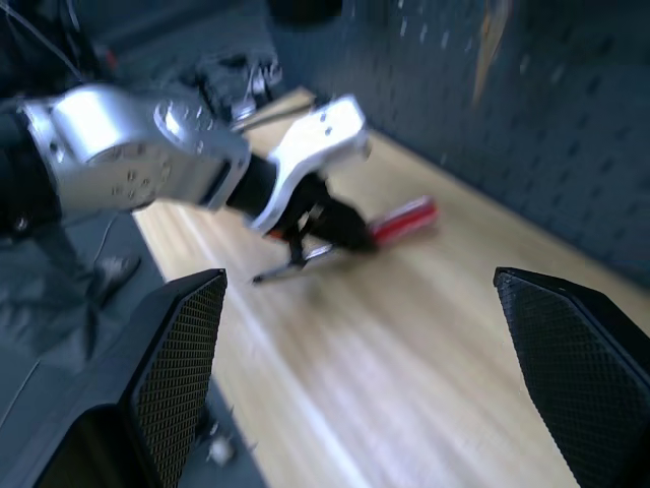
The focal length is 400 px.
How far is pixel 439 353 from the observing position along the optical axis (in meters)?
0.30

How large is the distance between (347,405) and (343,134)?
0.19 metres

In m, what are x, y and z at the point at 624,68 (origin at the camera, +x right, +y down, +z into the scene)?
(0.168, -0.097, 0.218)

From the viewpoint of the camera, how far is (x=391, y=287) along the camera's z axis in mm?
341

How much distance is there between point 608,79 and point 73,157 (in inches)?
11.60

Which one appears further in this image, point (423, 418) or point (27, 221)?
point (423, 418)

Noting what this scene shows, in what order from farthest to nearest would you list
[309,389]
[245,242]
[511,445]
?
[245,242] → [309,389] → [511,445]

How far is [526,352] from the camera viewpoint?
8.9cm

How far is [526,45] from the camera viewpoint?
257mm

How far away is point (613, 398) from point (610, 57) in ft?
0.76

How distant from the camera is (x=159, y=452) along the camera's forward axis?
0.07 metres

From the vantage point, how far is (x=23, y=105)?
0.20 meters

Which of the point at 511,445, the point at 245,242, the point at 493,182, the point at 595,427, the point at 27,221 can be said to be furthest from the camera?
the point at 245,242

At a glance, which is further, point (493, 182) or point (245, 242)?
point (245, 242)

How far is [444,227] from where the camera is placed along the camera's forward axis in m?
0.37

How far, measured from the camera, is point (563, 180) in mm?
293

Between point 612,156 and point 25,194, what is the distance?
33.5cm

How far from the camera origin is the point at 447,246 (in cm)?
35.3

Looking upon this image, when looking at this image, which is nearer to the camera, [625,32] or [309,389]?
[625,32]

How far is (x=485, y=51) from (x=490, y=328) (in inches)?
7.97

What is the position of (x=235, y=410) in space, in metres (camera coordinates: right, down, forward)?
(-0.065, 0.128, 0.305)

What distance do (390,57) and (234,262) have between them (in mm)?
250

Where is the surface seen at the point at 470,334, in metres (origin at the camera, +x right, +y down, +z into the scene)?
(0.113, 0.069, 0.298)
